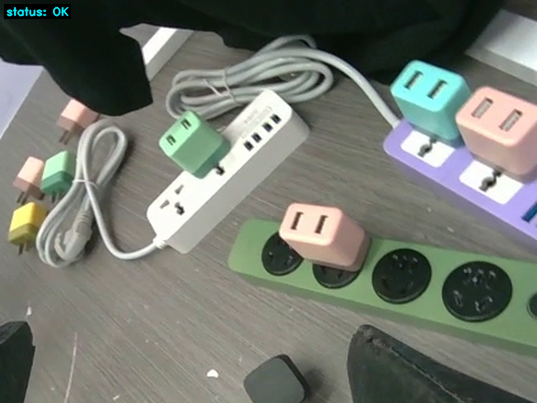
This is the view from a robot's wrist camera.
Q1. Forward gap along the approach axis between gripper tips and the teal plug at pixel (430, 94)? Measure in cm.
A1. ~20.0 centimeters

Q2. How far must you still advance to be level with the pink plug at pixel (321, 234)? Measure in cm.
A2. ~14.3 centimeters

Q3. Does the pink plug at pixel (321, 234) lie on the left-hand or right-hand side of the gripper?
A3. right

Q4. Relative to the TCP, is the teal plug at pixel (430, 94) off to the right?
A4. yes

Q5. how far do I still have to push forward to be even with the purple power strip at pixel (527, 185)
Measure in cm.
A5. ~15.2 centimeters

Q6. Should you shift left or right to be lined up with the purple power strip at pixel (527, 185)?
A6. right

